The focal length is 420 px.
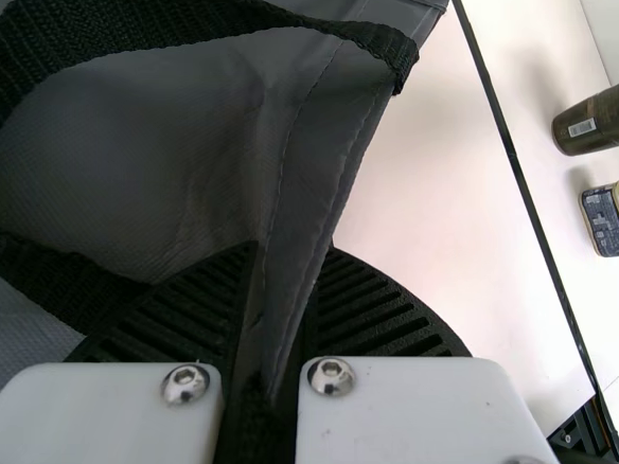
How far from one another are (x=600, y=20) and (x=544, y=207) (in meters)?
0.366

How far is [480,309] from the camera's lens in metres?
0.428

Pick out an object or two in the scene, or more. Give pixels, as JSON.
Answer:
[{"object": "gray emart bag", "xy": [152, 129]}]

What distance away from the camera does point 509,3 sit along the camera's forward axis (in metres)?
0.550

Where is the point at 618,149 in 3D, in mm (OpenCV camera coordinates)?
(478, -127, 626)

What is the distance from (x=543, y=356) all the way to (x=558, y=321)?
0.051 m

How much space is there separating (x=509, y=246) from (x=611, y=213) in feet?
0.566

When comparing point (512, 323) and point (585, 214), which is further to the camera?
point (585, 214)

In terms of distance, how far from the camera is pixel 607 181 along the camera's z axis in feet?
1.955

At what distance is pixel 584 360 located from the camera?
0.503 metres

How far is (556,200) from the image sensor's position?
528mm

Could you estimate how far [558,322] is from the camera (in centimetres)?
48.8

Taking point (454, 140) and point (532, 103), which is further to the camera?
point (532, 103)

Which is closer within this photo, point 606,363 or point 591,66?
point 606,363

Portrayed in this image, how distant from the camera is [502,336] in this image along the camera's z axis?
439mm

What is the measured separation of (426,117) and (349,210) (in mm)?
151

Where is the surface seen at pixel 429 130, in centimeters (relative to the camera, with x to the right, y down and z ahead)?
(12.8, -10.8, 43.4)

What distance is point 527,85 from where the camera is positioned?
1.762 feet
